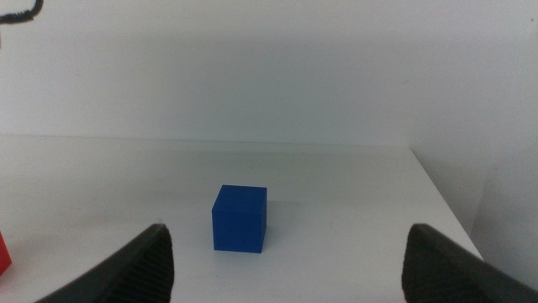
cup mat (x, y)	no cup mat in view
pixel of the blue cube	<239, 220>
